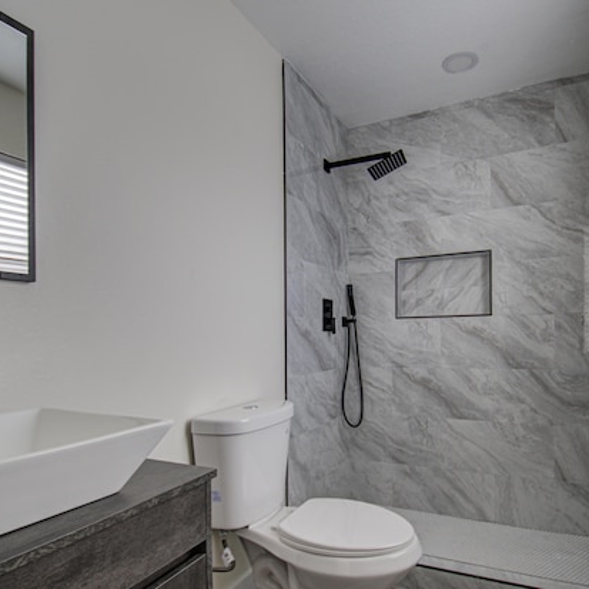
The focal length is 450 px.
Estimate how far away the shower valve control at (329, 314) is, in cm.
261.0
